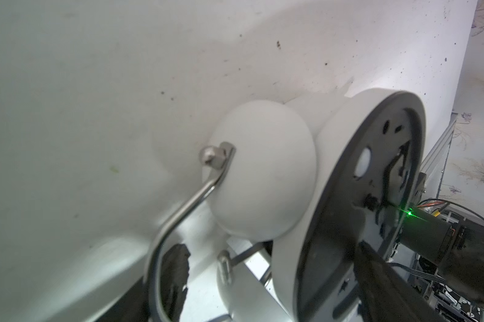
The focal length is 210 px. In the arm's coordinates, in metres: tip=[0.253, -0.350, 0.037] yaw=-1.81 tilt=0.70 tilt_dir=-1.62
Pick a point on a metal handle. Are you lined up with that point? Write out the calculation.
Metal handle: at (221, 157)
Where the gripper would land if lowered straight down: (271, 252)
Gap right in the picture ≈ -0.018 m
Gap up in the picture ≈ 0.049 m
Picture right, in the arm's axes = (cos(yaw), sin(yaw)) = (cos(-1.81), sin(-1.81)) = (-0.237, -0.972)
Picture up, in the arm's axes = (-sin(yaw), cos(yaw)) = (0.972, -0.237)
Move = gap right · picture right + gap up · picture up = -0.018 · (-0.237, -0.972) + 0.049 · (0.972, -0.237) = (0.052, 0.006) m
Target = tip + move = (0.253, -0.350) + (0.052, 0.006) = (0.305, -0.344) m
Length of the move = √(0.052² + 0.006²) = 0.052 m
Lined up (within 0.02 m)? 0.052 ≥ 0.02, so no
